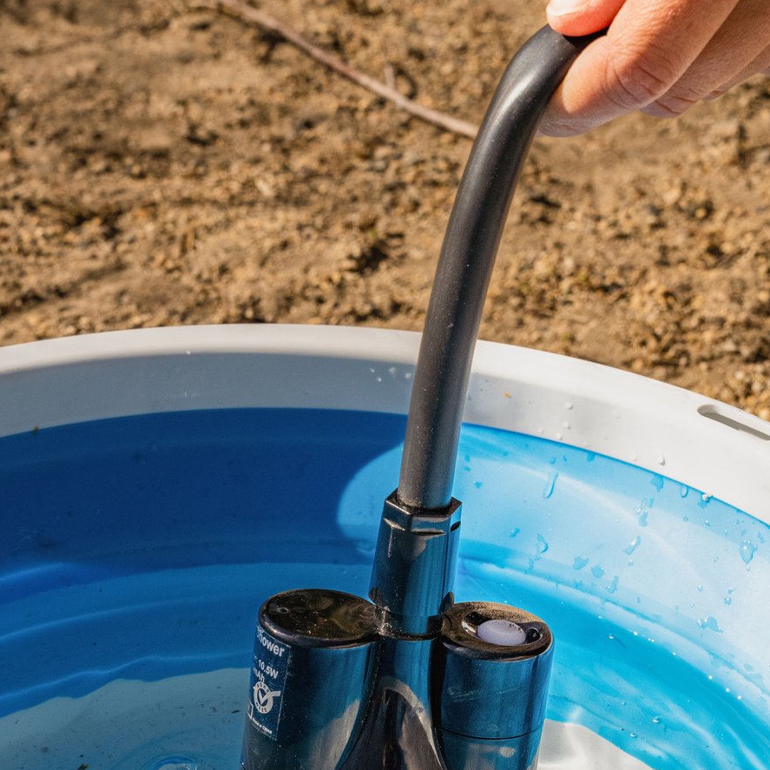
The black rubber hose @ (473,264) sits 0.44 m from the camera.
